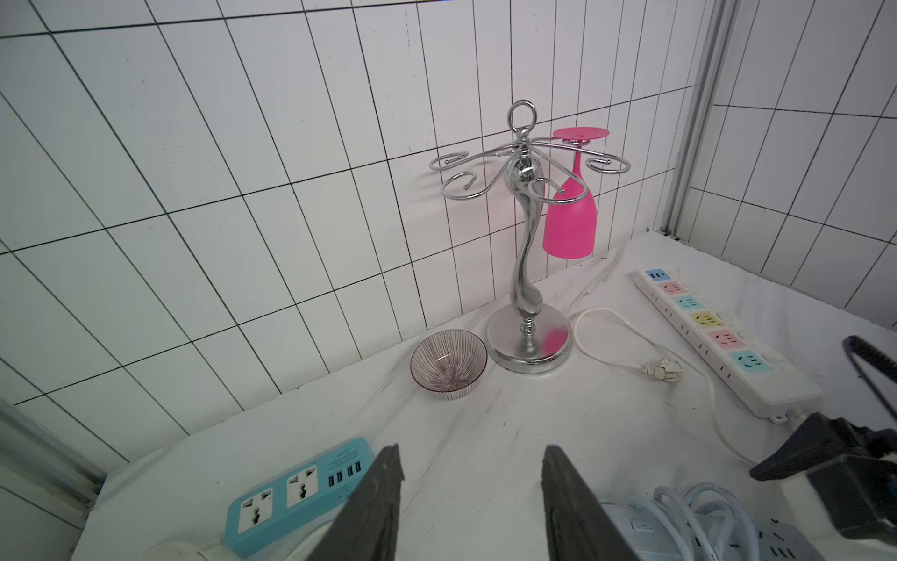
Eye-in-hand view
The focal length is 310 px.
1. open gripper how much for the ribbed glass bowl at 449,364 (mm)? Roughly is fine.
104
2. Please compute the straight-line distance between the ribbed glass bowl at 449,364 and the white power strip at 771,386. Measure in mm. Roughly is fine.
421
